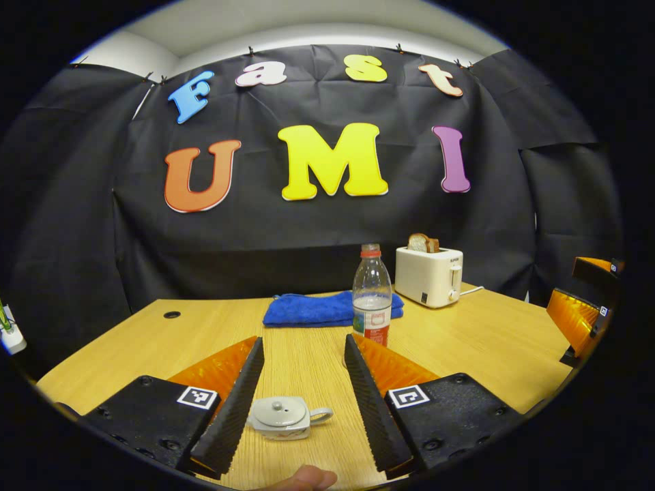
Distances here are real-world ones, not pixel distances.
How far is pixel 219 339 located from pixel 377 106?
93.8 centimetres

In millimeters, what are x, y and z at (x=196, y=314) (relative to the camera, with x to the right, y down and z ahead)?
(-349, 212, 486)

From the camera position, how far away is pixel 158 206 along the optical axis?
0.578 m

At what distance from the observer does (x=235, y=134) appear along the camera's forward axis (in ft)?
2.046

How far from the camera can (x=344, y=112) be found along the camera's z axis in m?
0.629

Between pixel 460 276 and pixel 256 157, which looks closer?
pixel 460 276

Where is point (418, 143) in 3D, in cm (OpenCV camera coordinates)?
(32.8, -40.4, 64.3)

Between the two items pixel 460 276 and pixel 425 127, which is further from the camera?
pixel 425 127

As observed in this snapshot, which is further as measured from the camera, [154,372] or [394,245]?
[394,245]

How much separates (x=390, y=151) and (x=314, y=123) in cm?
27.4

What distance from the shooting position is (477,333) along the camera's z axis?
0.339 m

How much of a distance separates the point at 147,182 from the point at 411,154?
0.950 m

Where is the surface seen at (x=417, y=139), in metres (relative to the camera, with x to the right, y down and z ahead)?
(0.329, -0.424, 0.643)

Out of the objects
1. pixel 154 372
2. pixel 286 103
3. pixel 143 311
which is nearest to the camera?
pixel 154 372

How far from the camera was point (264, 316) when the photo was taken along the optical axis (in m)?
0.470

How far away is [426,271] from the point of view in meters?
0.510

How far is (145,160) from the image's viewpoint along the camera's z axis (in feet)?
1.835

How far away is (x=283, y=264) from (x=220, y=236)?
22.0 cm

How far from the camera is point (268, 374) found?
27.6 cm

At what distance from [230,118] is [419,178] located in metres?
0.714

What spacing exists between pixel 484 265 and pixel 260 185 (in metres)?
0.892

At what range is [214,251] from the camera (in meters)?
0.602

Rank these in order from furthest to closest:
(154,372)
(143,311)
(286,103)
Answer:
(286,103)
(143,311)
(154,372)
